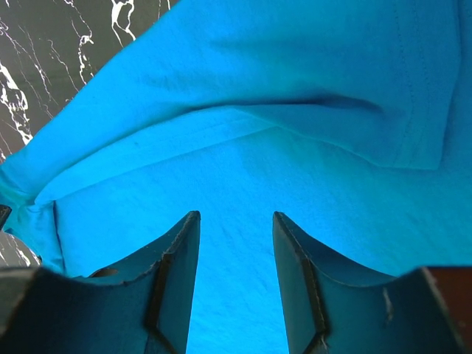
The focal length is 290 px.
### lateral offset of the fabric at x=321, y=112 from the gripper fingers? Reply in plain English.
That's 4.4 centimetres to the right.

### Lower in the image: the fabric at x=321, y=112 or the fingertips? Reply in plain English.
In the image, the fingertips appear lower than the fabric at x=321, y=112.

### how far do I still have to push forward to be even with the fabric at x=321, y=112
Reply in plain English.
I'd say 3.8 centimetres.

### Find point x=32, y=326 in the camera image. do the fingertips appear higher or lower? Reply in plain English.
In the camera image, the fingertips appear higher than point x=32, y=326.

